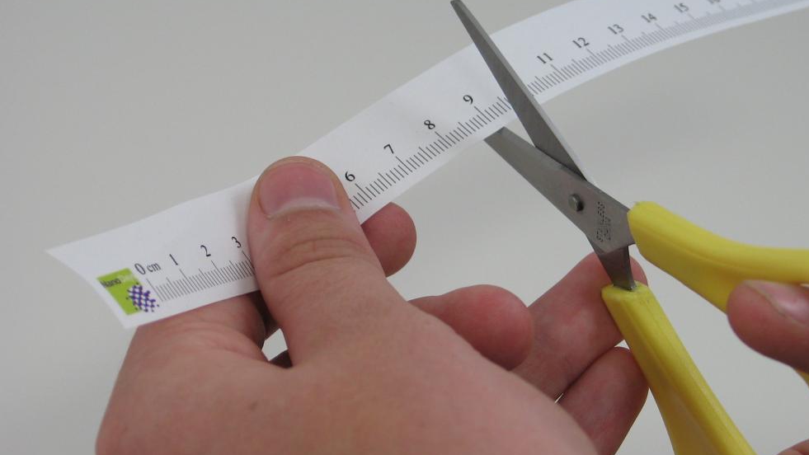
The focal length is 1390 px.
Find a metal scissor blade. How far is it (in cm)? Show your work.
Pixel: (517, 93)
Endpoints: (454, 0), (582, 176)
Apparent size = √((582 - 454)² + (176 - 0)²) = 218 px
Actual size ≈ 4.7 cm
Distance = focal length × actual size / apparent size = 1390 × 4.7 / 218 = 30.0 cm
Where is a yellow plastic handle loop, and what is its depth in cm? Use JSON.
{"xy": [703, 424], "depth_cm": 27.9}
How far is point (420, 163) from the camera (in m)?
0.300
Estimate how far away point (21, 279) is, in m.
0.365
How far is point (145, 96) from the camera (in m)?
0.407
